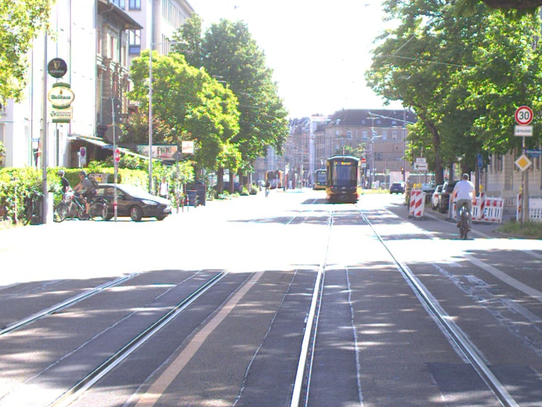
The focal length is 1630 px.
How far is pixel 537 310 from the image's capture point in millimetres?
19289

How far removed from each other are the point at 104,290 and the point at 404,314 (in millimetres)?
5066

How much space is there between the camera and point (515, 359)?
14.3 meters

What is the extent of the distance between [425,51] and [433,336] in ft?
192

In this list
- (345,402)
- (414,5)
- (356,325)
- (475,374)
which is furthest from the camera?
(414,5)

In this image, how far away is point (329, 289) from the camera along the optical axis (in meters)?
23.4

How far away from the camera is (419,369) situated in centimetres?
1333

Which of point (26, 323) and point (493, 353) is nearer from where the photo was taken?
point (493, 353)

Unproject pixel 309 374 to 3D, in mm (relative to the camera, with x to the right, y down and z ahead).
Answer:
(300, 1341, 12868)

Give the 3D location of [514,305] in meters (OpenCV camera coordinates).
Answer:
(3.05, 1.27, 20.26)

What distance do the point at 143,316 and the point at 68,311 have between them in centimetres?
123

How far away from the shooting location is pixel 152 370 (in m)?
13.2

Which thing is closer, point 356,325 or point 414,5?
point 356,325

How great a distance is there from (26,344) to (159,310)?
157 inches

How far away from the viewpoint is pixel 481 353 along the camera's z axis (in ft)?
48.1

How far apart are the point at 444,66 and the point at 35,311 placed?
2101 inches

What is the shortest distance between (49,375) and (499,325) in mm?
6368

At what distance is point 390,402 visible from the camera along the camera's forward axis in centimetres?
1135

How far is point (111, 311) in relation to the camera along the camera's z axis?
18.9 m

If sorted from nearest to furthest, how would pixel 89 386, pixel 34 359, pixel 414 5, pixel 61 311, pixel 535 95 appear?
pixel 89 386, pixel 34 359, pixel 61 311, pixel 535 95, pixel 414 5

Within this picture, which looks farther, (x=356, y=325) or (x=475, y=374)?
(x=356, y=325)

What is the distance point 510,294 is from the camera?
22132 millimetres

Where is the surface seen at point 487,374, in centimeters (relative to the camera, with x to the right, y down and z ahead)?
(173, 136, 1298)
